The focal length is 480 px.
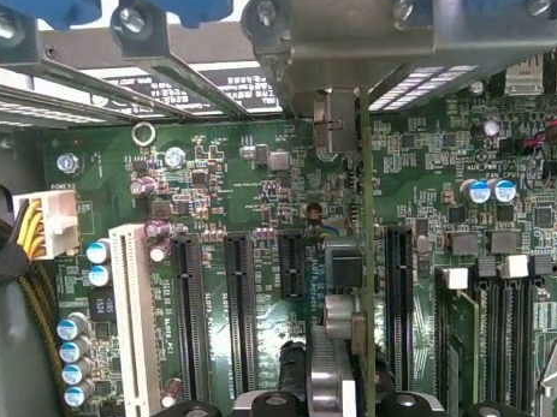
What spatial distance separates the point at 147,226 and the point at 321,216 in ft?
0.214

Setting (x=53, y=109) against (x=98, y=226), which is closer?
(x=53, y=109)

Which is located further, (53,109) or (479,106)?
(479,106)

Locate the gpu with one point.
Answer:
(368, 280)

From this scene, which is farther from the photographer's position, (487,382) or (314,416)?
(487,382)

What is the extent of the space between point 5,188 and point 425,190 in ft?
0.509

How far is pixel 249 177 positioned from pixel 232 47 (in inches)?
1.95

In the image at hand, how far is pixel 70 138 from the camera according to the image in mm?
185

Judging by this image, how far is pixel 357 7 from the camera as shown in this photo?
0.071 metres

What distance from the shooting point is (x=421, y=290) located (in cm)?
18.3

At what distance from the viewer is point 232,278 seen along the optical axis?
18.5cm

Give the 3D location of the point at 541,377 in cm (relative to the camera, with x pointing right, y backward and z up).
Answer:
(10.6, -18.4, -6.9)

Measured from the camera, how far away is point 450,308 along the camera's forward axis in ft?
0.561

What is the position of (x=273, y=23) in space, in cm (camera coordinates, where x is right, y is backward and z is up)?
(-0.1, -7.3, 2.8)

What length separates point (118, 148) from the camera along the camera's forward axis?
0.185 metres

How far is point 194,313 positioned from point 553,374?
0.146 meters

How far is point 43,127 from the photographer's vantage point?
0.600 ft

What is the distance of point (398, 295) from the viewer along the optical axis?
179 millimetres
